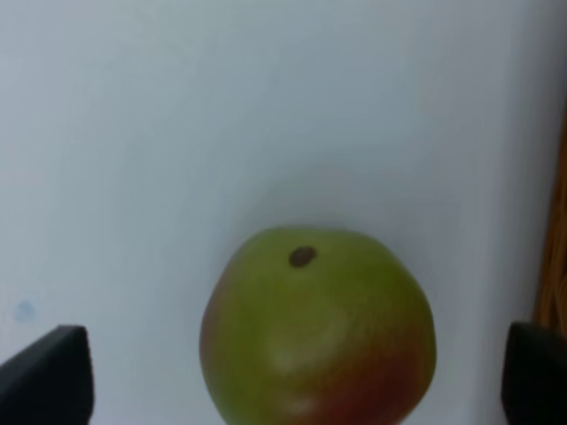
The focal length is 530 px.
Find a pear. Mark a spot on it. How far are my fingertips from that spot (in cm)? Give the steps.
Where the fingertips would meet: pixel (303, 353), depth ≈ 12.0 cm
Pear: pixel (318, 327), depth ≈ 14.0 cm
Ahead = object depth − fingertip depth = 14.0 − 12.0 = 2.0 cm
Right of the fingertips ≈ 0.5 cm
Down from the fingertips ≈ -0.2 cm
Total distance = √(ahead² + right² + down²) = √(2.0² + 0.5² + (-0.2)²) = 2.1 cm
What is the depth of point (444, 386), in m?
0.24
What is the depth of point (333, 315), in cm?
14.0
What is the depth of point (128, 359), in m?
0.20
